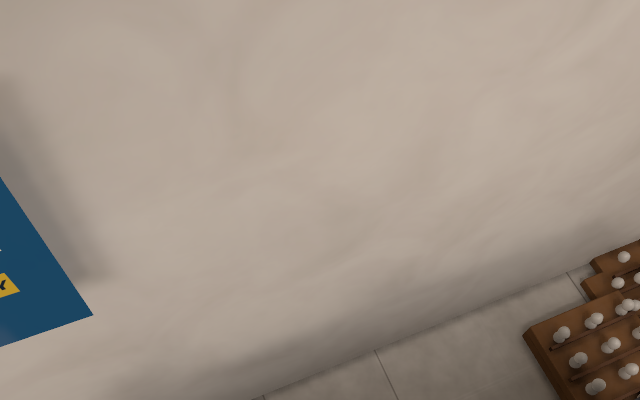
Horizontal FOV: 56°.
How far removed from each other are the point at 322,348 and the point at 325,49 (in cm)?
167.5

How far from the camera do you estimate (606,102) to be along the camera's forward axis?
166.4cm

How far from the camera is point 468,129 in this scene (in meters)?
1.476

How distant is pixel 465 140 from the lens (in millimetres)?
1516

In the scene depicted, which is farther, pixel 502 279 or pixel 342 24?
pixel 502 279

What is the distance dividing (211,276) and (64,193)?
558 mm

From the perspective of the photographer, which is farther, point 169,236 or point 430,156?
point 430,156

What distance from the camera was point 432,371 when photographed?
9.157ft

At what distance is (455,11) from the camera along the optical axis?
3.607 feet

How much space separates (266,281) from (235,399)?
106.9cm

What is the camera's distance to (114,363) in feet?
5.785

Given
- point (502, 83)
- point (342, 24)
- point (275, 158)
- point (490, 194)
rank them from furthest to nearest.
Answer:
1. point (490, 194)
2. point (502, 83)
3. point (275, 158)
4. point (342, 24)

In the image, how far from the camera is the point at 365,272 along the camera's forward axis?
197.7cm

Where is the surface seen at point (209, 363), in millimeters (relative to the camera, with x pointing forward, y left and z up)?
(2085, 380, -562)

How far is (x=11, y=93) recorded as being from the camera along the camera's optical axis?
0.858 metres

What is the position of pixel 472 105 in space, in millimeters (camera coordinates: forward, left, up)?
(1392, -350, 217)

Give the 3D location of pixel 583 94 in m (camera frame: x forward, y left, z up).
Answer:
(1.570, -0.682, 0.273)

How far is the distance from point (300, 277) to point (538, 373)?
5.205ft

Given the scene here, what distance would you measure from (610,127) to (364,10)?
1141 mm

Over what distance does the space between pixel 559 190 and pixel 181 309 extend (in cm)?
131.7

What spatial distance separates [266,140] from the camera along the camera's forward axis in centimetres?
118.6

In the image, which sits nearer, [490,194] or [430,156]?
[430,156]

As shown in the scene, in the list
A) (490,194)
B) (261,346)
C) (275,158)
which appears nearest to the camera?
(275,158)
